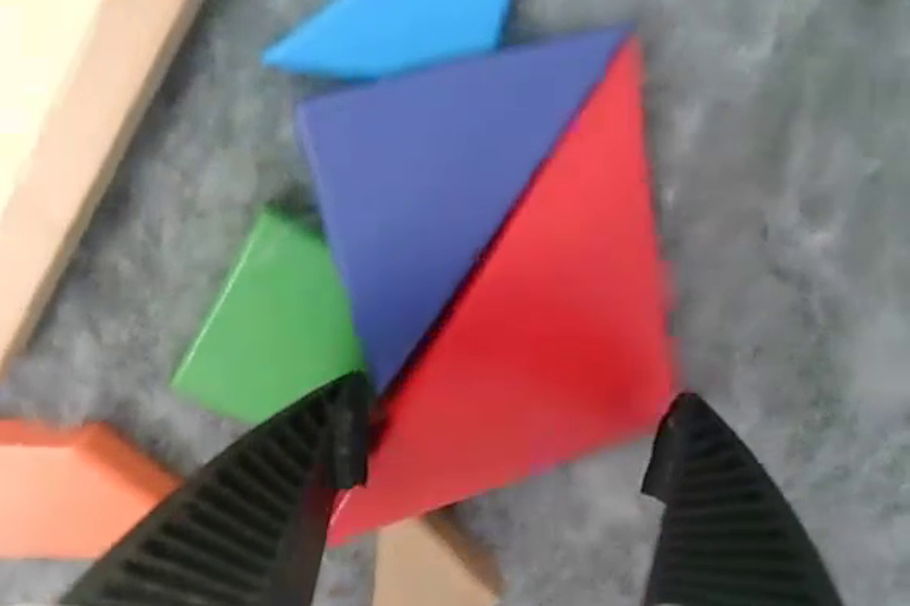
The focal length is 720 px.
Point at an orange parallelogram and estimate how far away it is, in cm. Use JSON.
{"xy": [7, 484], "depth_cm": 12.9}
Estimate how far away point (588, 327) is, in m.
0.12
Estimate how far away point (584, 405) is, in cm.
12.3
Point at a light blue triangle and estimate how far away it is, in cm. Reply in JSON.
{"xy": [419, 0], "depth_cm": 10.3}
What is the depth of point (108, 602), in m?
0.08
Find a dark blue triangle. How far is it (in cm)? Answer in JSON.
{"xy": [436, 207], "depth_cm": 11.0}
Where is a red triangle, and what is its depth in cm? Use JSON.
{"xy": [544, 332], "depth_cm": 11.8}
